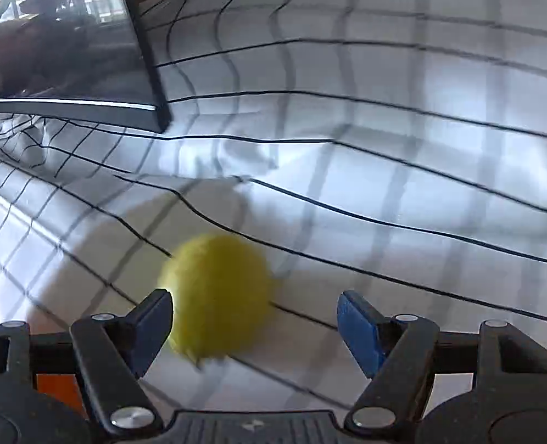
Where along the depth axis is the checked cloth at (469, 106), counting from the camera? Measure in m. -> 0.197
